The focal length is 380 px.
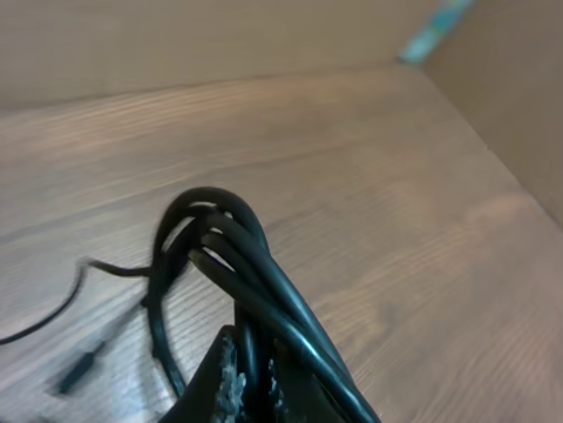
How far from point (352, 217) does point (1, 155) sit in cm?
45.5

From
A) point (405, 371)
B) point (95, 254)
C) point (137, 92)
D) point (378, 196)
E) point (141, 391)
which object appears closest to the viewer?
point (141, 391)

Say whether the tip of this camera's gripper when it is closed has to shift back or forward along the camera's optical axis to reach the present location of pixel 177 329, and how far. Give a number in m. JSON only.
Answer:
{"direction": "forward", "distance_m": 0.295}

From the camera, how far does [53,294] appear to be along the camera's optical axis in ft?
1.18

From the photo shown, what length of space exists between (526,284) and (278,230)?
45.3 cm

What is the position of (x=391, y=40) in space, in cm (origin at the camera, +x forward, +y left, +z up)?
(80.7, -22.8, 35.7)

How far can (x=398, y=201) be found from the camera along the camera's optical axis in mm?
637

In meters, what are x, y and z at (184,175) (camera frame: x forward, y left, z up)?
(0.492, 0.126, 0.047)

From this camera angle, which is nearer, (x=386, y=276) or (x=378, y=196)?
(x=386, y=276)

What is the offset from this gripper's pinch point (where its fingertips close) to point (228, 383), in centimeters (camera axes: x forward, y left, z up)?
(-2.8, 0.4, 0.3)

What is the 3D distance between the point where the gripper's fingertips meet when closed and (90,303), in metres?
0.33

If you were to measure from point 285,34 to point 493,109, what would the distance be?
19.69 inches

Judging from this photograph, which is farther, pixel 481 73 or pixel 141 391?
pixel 481 73

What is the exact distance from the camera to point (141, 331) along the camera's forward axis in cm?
37.4

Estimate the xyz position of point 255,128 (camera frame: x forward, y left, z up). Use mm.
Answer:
(591, 42, 128)

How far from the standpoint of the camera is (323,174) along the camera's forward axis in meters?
0.60

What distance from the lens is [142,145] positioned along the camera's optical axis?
1.607ft

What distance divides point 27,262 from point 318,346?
0.39 m

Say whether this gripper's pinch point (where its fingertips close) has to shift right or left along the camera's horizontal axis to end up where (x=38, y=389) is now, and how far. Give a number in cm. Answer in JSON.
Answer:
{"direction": "left", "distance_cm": 20.5}

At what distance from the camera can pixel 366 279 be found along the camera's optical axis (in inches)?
20.72

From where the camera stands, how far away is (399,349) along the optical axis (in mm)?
489

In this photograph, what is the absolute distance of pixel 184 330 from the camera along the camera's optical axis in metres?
0.39

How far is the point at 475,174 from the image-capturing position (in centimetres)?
77.6

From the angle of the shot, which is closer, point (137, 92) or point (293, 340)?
point (293, 340)

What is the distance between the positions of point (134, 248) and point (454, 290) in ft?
1.51

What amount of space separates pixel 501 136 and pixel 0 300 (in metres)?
0.91

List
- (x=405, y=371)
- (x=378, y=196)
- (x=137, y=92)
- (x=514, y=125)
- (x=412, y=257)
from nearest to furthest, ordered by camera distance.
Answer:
(x=405, y=371) < (x=137, y=92) < (x=412, y=257) < (x=378, y=196) < (x=514, y=125)
